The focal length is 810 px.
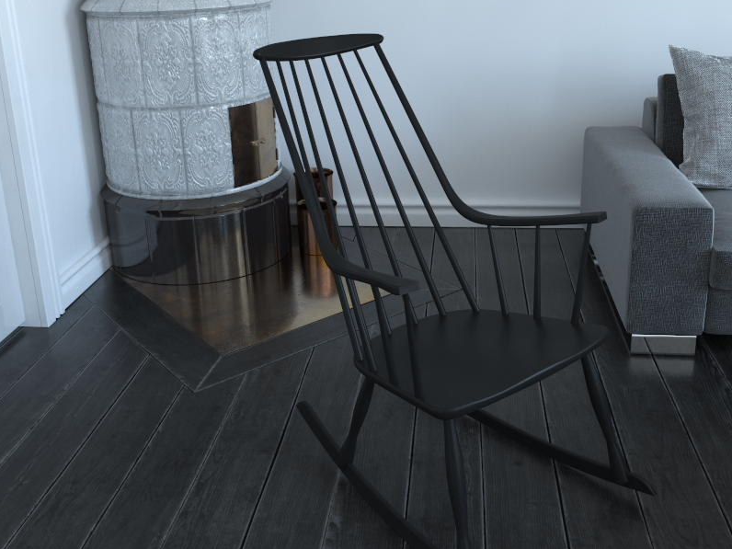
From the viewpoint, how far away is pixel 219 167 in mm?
2981

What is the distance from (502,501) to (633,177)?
116 cm

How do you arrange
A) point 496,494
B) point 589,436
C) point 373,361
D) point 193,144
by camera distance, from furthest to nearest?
1. point 193,144
2. point 589,436
3. point 496,494
4. point 373,361

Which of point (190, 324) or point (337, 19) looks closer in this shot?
point (190, 324)

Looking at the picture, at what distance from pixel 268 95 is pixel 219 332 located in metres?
0.96

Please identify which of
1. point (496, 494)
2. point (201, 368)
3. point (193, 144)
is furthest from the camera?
point (193, 144)

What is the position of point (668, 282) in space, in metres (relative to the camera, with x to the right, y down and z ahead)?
(0.88, 0.02, 2.39)

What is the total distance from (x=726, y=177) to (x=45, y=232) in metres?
2.29

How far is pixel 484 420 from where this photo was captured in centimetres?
218

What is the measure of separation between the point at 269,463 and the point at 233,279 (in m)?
1.19

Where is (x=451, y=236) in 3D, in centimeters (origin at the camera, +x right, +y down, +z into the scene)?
(37, -16, 350)

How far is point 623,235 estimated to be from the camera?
248cm

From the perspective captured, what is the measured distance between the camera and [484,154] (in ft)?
11.4

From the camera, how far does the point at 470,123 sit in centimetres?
343

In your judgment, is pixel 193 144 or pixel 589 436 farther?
pixel 193 144

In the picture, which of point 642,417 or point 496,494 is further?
point 642,417

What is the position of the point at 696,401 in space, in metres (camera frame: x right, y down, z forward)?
(0.90, 0.34, 2.27)

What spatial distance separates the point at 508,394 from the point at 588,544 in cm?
43

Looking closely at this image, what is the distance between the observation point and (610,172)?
2691 millimetres

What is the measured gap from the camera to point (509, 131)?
3.42m

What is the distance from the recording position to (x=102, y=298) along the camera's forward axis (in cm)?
301

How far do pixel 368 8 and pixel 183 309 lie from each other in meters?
1.45

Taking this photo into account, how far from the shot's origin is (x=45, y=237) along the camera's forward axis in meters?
2.75
